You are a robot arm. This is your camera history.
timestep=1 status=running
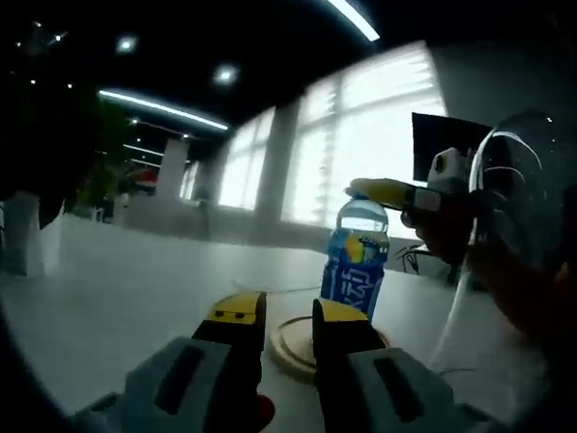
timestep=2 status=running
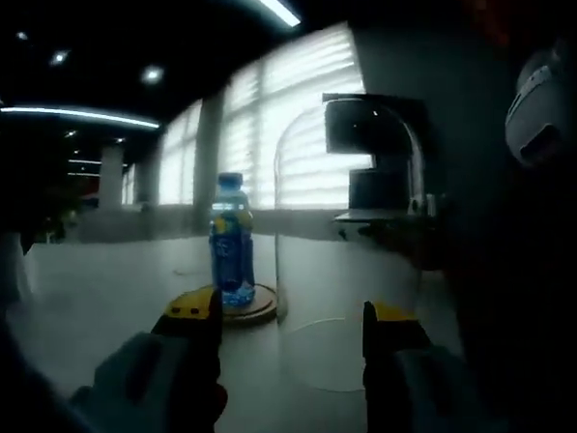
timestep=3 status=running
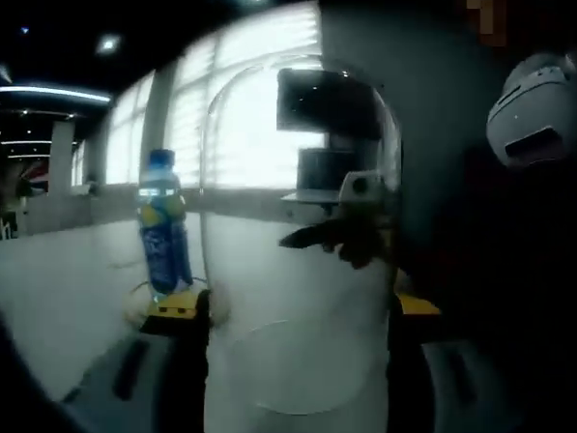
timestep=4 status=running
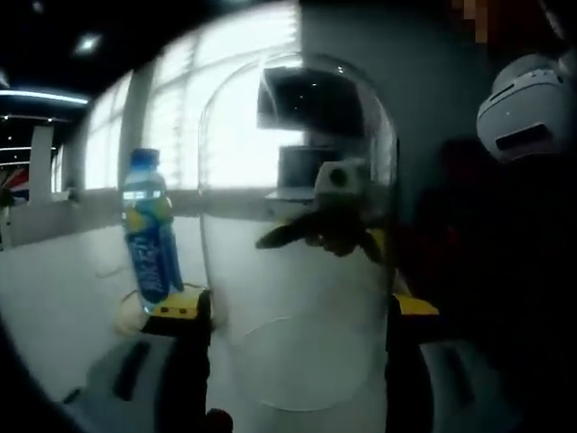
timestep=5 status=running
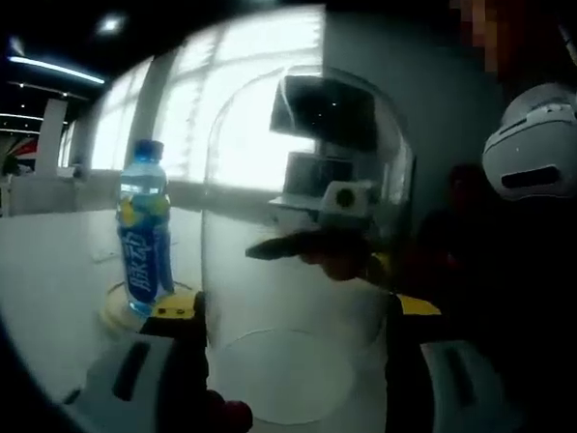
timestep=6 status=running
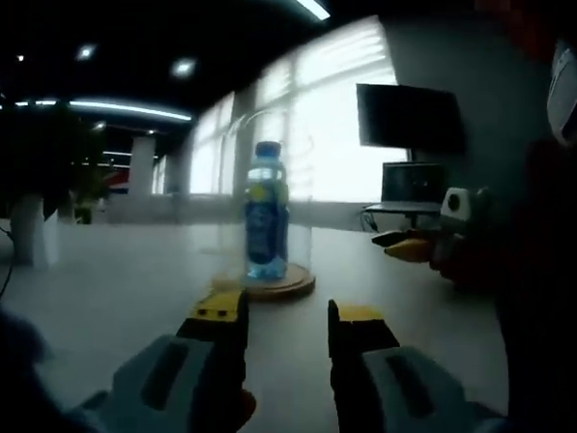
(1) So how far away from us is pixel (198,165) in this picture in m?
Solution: 3.74
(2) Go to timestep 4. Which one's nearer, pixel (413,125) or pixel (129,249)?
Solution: pixel (129,249)
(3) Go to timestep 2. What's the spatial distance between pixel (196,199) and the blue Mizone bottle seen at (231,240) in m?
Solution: 2.70
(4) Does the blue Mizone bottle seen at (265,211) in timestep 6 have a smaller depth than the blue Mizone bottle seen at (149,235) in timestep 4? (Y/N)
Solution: N.
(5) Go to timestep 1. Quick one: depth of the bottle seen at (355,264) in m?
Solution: 0.20
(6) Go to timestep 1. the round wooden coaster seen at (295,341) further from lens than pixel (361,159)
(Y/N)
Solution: N.
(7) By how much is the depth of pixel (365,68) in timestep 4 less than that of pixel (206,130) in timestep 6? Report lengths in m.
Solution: 2.53
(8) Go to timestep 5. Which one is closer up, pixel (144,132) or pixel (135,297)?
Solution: pixel (135,297)
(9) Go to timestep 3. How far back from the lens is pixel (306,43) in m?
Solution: 1.25
